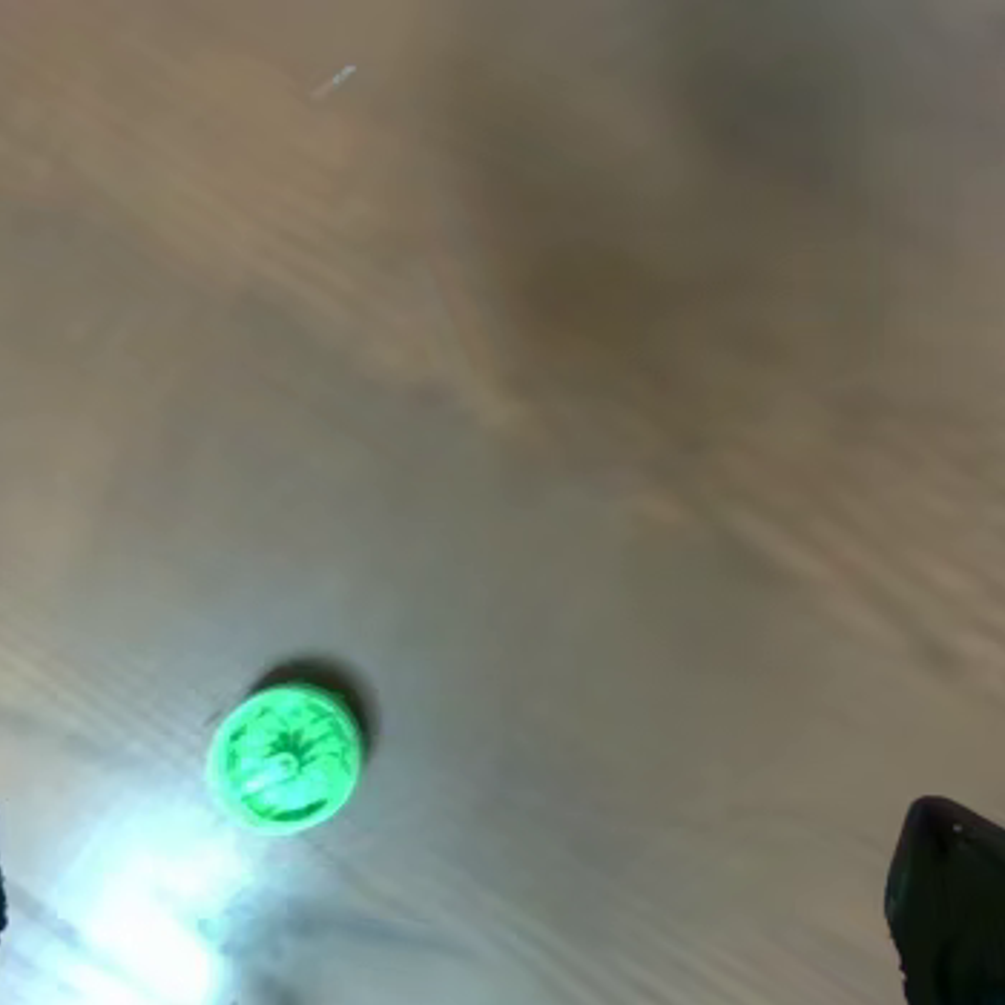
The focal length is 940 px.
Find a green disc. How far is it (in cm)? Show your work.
Pixel: (288, 742)
Edge pixels: (231, 814), (341, 705)
Apparent span = √((341 − 231)² + (814 − 705)²) = 155 px
Physical span ≈ 5.5 cm
Depth = focal length × physical span / apparent span = 940 × 5.5 / 155 = 33.4 cm
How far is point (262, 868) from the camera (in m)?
0.355
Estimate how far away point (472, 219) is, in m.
0.367
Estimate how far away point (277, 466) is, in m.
0.361
